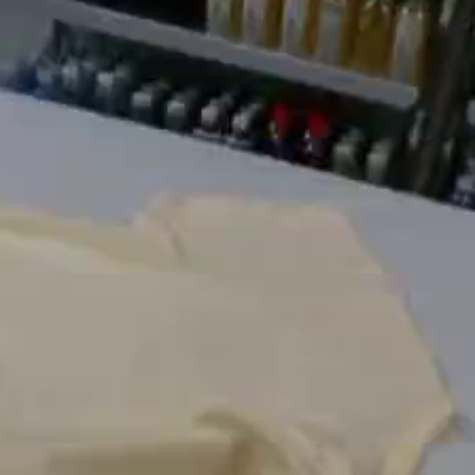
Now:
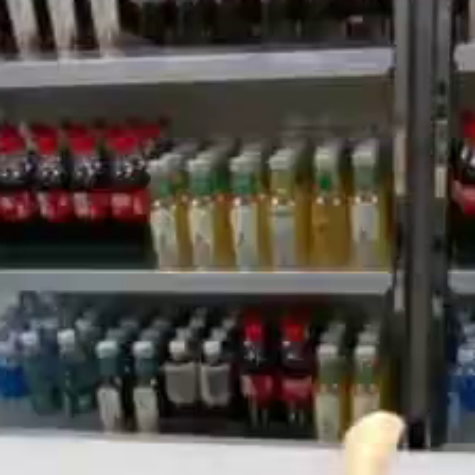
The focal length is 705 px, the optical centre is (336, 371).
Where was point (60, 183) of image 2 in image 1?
out of view
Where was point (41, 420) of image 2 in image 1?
hidden
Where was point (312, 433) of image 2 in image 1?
hidden
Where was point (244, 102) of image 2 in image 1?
out of view
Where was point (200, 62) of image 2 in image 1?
out of view
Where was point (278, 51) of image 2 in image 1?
out of view
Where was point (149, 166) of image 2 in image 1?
out of view
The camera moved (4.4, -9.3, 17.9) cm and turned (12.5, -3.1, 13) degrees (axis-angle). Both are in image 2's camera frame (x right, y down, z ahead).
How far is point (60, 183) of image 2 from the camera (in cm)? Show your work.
Match in image 1: out of view, so can't triangulate
Depth by eye ≈ 125.6 cm
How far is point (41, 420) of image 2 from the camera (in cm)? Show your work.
Match in image 1: hidden, so can't triangulate
Depth by eye ≈ 139.9 cm
